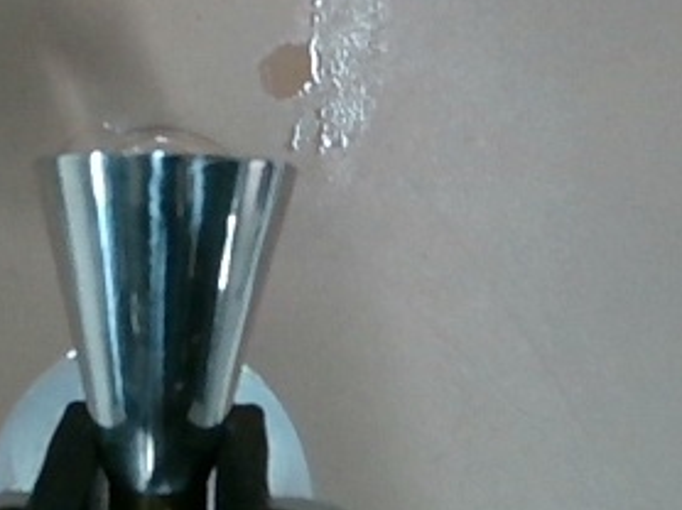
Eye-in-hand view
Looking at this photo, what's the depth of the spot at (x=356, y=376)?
Roughly 39.5 cm.
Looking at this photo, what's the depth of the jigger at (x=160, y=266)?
Roughly 13.6 cm.
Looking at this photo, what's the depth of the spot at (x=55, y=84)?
Roughly 31.5 cm.
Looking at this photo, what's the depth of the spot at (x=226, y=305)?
Roughly 14.3 cm.
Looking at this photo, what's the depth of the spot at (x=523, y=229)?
Roughly 37.0 cm.
